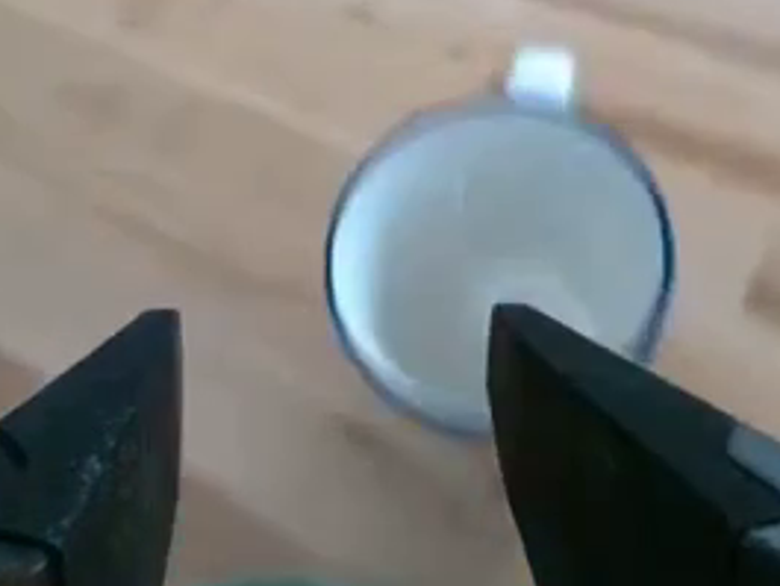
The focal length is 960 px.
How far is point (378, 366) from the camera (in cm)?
23.1
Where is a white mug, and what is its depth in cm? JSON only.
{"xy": [504, 210], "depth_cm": 24.7}
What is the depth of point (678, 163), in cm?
33.7
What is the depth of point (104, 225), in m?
0.398
